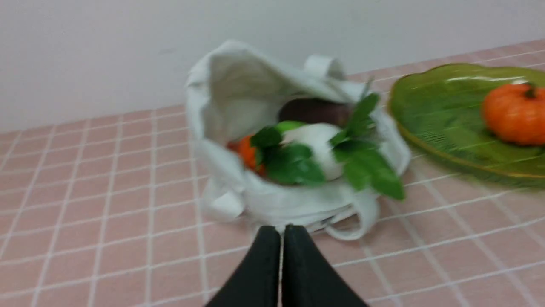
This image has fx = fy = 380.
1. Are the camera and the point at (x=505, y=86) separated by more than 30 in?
no
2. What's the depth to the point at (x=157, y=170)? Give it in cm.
It's about 43.7 cm away.
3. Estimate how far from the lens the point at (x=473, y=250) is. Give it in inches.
Roughly 13.0 in.
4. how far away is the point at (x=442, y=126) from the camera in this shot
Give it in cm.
The point at (x=442, y=126) sits about 48.3 cm away.
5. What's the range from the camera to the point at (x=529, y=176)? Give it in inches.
About 14.5 in from the camera.
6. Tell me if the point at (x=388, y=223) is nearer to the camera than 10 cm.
no
